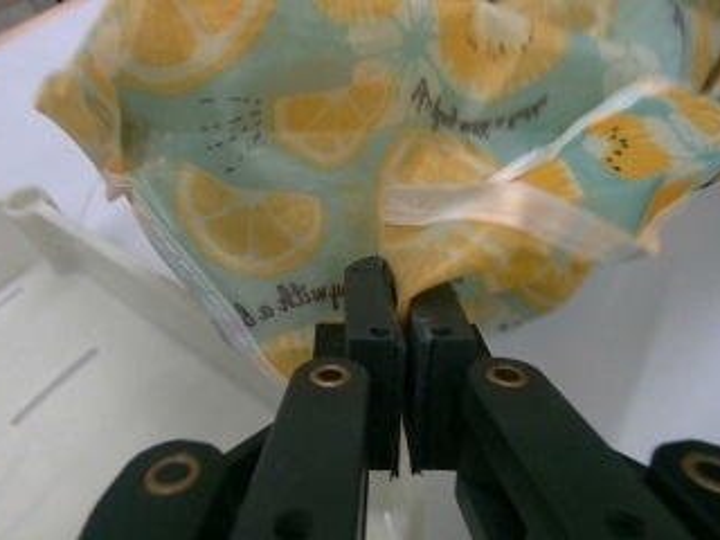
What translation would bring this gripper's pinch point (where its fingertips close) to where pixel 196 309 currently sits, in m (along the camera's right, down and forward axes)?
(-0.051, 0.004, 0.023)

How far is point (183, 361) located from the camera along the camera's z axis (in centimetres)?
17.1

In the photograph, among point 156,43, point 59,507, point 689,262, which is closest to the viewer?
point 156,43

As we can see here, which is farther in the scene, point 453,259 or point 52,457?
point 52,457

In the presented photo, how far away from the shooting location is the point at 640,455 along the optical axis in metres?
0.14

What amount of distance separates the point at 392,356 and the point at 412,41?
6.3 cm

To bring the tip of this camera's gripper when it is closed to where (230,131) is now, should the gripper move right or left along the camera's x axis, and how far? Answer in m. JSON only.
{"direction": "left", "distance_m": 0.031}

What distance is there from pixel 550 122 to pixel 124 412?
6.12 inches

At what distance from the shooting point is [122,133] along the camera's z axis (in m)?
0.10

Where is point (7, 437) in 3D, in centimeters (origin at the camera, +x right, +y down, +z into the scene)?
(-11.8, 5.6, 15.8)

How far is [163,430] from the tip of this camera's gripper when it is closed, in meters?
0.09

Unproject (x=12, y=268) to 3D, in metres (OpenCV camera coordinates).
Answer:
(-0.148, 0.000, 0.200)

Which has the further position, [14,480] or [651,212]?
[14,480]

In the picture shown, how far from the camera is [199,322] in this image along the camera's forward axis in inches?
5.74

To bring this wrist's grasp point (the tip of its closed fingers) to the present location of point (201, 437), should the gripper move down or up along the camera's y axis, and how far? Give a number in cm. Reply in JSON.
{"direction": "down", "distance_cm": 4.6}

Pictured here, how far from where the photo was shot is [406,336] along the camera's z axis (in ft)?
0.29

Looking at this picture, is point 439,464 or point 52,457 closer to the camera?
point 439,464

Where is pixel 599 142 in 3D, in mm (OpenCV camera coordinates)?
(51, -27, 105)

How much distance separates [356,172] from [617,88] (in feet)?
0.22

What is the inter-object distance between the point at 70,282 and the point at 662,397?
0.22 meters

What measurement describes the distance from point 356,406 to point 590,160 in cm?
7.2

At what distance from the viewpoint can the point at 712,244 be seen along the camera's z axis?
0.19 metres

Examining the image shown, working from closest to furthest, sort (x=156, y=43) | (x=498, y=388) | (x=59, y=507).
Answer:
(x=498, y=388) < (x=156, y=43) < (x=59, y=507)

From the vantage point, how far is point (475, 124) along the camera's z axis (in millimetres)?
108

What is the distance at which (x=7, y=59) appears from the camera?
339 millimetres

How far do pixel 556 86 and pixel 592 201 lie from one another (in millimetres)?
33

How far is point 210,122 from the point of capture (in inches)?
3.79
